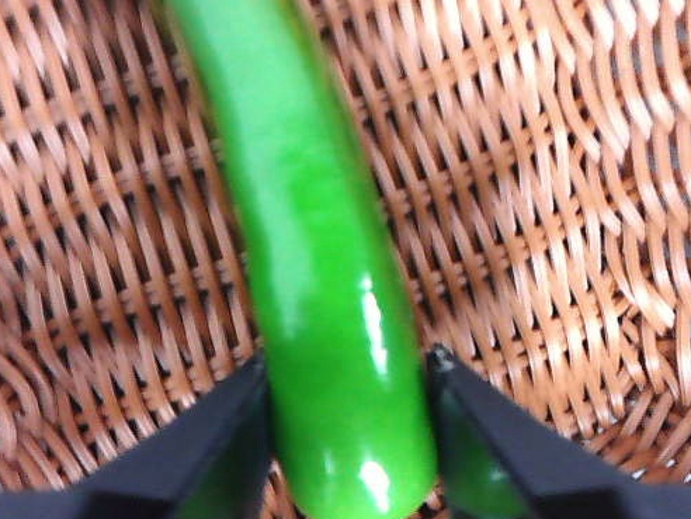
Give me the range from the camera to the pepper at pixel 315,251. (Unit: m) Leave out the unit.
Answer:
0.112
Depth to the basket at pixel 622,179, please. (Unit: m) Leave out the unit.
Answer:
0.156
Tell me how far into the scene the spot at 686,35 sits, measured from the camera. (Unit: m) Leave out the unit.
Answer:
0.138
